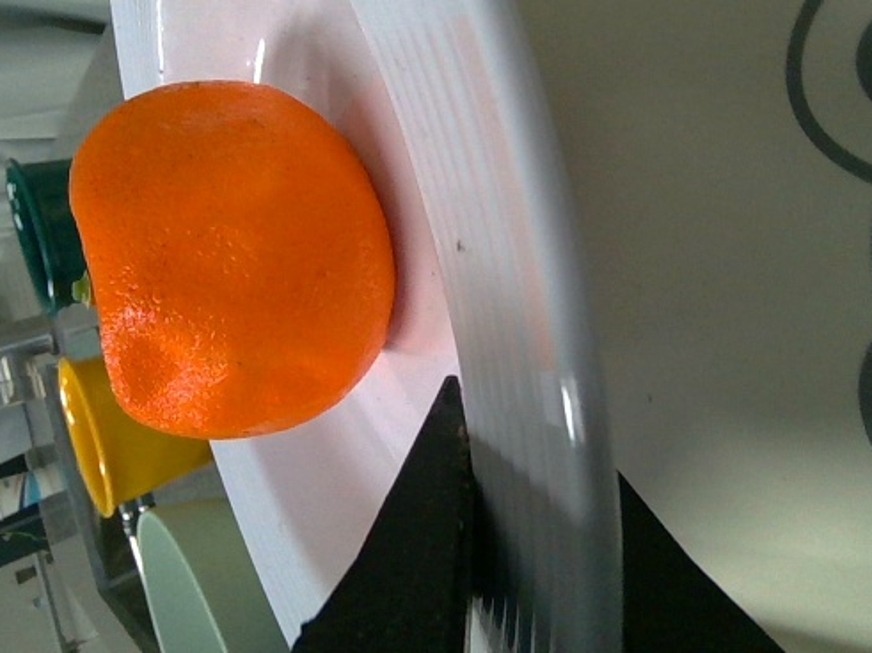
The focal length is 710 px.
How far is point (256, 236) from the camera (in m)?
0.128
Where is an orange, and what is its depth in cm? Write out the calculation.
Position in the image: (228, 213)
Edge pixels: (199, 82), (275, 430)
Size in pixels = sqrt((275 - 199)^2 + (430 - 82)^2) = 356 px
Actual size: about 7.0 cm
Distance from the camera = focal length * actual size / size in pixels = 710 * 7.0 / 356 = 14.0 cm
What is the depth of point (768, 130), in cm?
10.0
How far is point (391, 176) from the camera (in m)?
0.145
